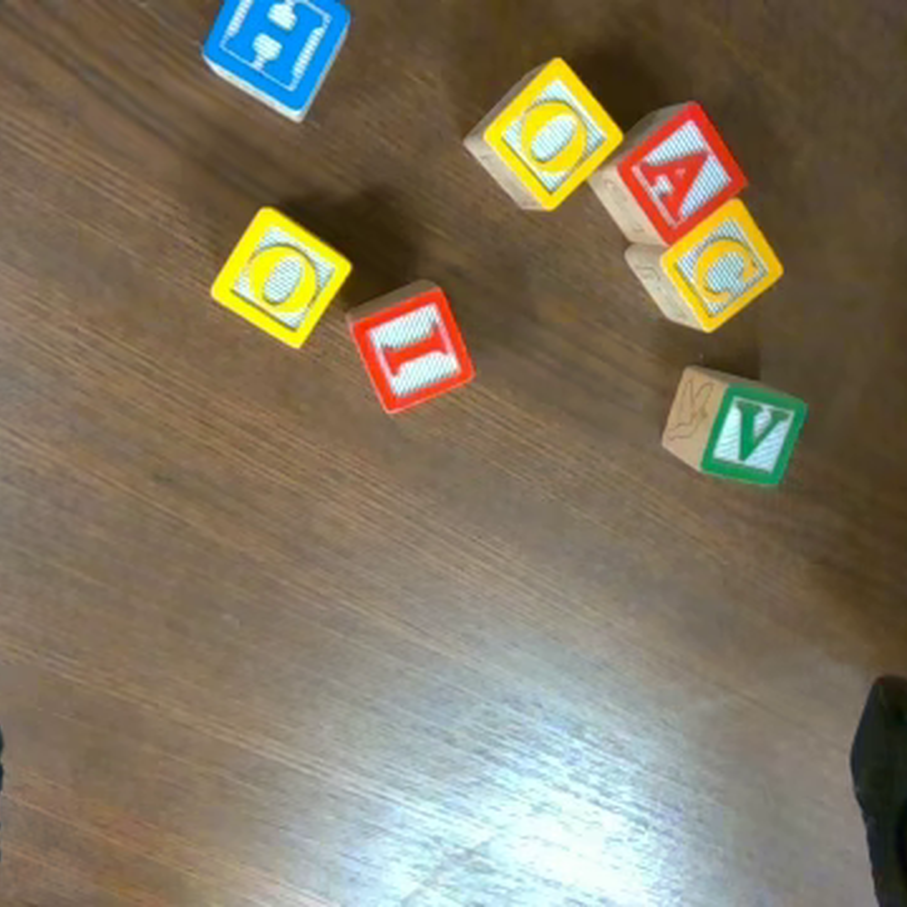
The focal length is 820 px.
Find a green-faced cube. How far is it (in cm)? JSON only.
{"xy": [734, 427], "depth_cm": 26.3}
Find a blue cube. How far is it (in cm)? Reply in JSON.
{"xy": [275, 41], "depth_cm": 21.7}
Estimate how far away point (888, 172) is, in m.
0.275
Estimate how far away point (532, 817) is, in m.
0.338
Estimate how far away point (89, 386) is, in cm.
26.9
